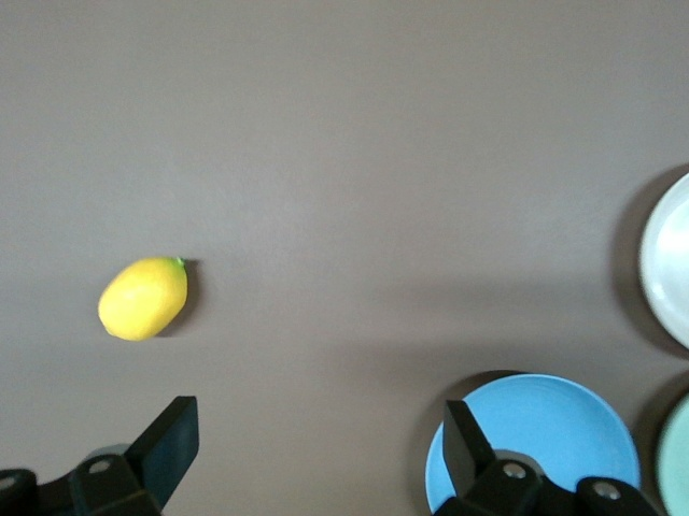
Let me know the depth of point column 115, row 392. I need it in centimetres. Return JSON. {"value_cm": 41.4}
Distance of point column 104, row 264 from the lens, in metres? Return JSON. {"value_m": 0.412}
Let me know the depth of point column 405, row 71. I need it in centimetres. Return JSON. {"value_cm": 40.4}
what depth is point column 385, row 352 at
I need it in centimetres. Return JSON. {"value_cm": 40.9}
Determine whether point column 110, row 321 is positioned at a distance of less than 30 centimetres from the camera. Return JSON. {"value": false}
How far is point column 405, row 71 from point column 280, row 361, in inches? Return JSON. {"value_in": 12.2}
